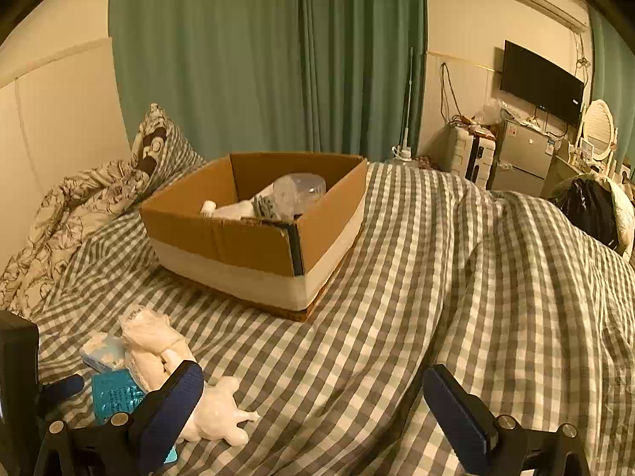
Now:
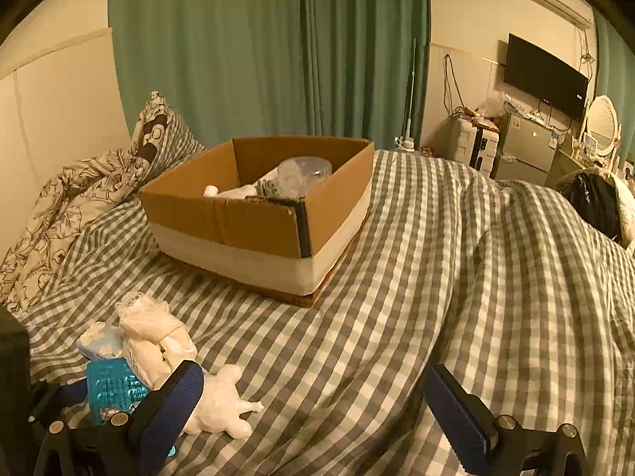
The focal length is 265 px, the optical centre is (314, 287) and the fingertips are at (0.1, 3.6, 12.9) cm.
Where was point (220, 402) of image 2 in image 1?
[219, 412]
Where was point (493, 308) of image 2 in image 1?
[482, 321]
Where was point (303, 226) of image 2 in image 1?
[296, 246]
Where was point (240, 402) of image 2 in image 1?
[237, 412]
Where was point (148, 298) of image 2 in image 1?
[149, 312]
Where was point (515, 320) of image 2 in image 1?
[503, 332]
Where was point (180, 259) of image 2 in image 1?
[179, 274]
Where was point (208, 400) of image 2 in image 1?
[207, 409]
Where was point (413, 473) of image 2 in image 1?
out of view
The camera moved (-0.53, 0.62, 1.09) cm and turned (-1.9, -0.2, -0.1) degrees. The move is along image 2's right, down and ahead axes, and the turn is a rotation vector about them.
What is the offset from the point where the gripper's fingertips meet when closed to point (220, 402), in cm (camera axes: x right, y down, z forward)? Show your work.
Same point in image 1: (219, 412)
Lens distortion: too large to triangulate
Estimated depth ≈ 15.8 cm
Right of the camera ≈ -6.3 cm
Down from the camera ≈ 7.7 cm
Offset = (right, down, depth) - fingertips = (-6.3, 7.7, 15.8) - (0.1, 3.6, 12.9) = (-6.4, 4.1, 2.9) cm
If I closed now, would that point be between the fingertips? no
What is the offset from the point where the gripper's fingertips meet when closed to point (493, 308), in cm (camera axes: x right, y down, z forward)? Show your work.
Same point in image 1: (482, 321)
Lens distortion: too large to triangulate
Estimated depth ≈ 20.4 cm
Right of the camera ≈ 16.6 cm
Down from the camera ≈ 1.9 cm
Offset = (right, down, depth) - fingertips = (16.6, 1.9, 20.4) - (0.1, 3.6, 12.9) = (16.5, -1.7, 7.5) cm
If I closed now, would that point be between the fingertips? no
